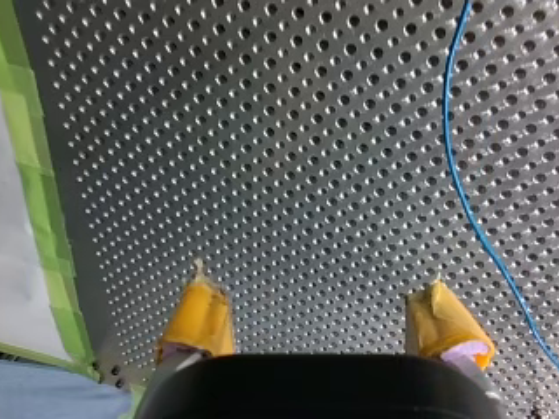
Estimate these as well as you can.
[request] Let me check the distance from the point at column 386, row 126 to the point at column 481, row 257. Answer in cm. Leave out the unit.
[reply] 15
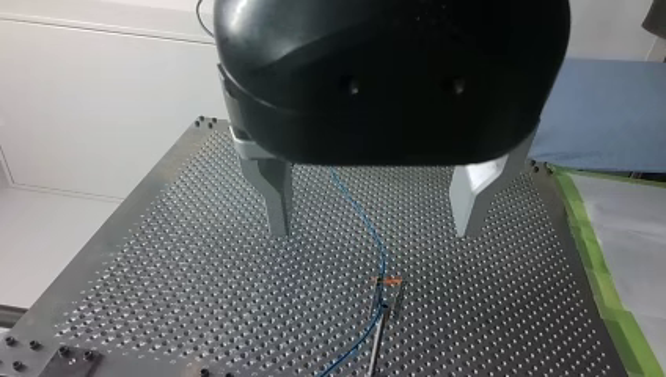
[request] Let me check the distance from the point at column 624, row 30 to the point at column 201, row 156. Answer in cm. Leave out the unit.
[reply] 136
